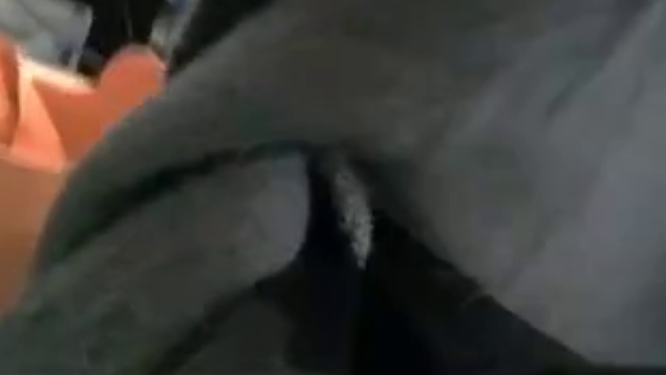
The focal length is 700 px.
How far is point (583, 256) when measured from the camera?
0.103 m

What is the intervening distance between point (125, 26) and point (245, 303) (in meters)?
0.771

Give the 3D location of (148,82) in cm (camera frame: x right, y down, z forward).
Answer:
(-11.2, -6.4, 41.2)

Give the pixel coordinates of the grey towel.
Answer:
(253, 211)

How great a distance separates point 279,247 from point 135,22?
758mm

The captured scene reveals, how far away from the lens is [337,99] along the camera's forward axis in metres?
0.086

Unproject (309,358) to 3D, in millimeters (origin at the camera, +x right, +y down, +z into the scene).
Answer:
(-2, 15, 63)

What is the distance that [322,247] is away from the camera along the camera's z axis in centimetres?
8.8

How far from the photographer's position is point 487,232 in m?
0.096

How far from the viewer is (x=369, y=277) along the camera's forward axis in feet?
0.281

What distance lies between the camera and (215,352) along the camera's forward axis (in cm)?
6.3

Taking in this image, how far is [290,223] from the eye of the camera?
0.082 m

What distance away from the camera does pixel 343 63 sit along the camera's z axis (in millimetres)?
87

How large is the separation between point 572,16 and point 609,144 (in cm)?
1.9

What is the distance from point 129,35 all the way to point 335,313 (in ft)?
2.535
